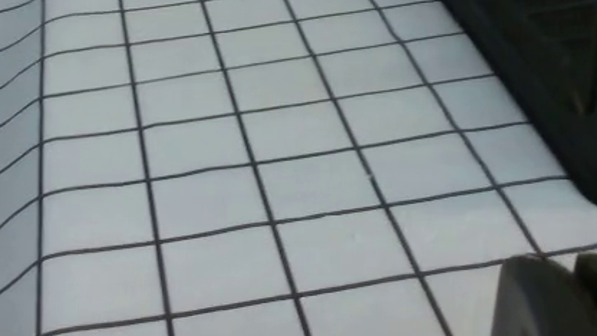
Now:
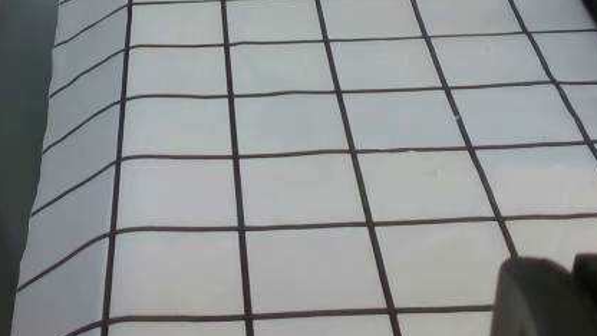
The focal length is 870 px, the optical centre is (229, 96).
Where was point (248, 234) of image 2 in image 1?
[176, 322]
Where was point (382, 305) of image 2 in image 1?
out of view
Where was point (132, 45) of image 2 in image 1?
[46, 139]
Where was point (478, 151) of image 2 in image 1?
[393, 208]
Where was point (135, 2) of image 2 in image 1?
[46, 94]
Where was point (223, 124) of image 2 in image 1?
[142, 209]
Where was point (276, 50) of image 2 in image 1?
[189, 129]
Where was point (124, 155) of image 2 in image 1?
[44, 254]
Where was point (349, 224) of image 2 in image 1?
[275, 298]
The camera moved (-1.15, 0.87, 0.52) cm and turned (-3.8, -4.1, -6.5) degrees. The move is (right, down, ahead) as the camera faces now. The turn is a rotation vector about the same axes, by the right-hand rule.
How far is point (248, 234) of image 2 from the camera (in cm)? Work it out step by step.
Same point in image 1: (176, 322)
Lens distortion: small
Without the rotation = (176, 322) rotated by (3.8, 4.1, 6.5) degrees = (217, 257)
Disparity in x = 217 − 248 = -31 px
Pixels from centre = 217 − 229 = -12 px
Depth = (focal length × move right − pixels from centre × move ahead) / disparity = (870 × (-1.15) − (-12) × 0.52) / (-31) = (-1000.5 − (-6.24)) / (-31) = -994.26 / (-31) = 32.1 cm
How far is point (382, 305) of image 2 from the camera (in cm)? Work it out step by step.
Same point in image 1: out of view, so can't triangulate
Estimated depth ≈ 29.1 cm
